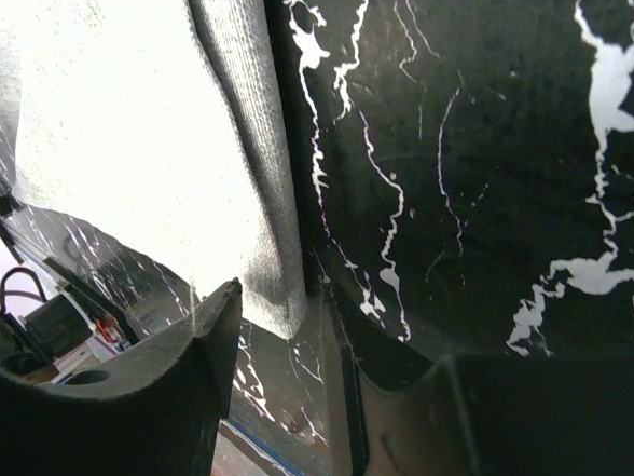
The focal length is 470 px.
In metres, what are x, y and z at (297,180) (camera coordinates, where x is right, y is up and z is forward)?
(-0.006, 0.018, 0.145)

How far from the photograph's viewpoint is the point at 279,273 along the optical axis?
15.6 cm

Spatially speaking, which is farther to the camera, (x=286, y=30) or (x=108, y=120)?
(x=108, y=120)

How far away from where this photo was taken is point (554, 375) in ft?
0.112

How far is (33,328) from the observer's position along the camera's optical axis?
1.596 ft

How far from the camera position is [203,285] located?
202 millimetres

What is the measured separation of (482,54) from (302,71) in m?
0.047

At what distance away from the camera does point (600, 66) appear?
76 mm

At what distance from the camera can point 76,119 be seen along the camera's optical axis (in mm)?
206

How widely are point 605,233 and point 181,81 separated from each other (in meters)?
0.116

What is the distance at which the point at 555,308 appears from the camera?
0.109 metres

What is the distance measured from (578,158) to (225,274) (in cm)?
13.0

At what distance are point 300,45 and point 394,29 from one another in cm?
2.7

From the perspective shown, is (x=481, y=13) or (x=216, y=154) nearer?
(x=481, y=13)

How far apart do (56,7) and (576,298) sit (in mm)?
190

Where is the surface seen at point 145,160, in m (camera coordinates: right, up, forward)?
(-0.069, 0.031, 0.186)

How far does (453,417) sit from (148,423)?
4.4 centimetres

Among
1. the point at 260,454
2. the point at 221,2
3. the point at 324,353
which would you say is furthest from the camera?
the point at 260,454

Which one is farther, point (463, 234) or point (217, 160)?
point (217, 160)

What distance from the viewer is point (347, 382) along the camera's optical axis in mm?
86

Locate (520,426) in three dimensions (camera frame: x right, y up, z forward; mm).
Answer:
(14, -13, 32)

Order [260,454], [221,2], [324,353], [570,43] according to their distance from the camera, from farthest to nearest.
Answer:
[260,454] > [324,353] > [221,2] > [570,43]

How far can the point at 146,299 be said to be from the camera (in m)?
0.354
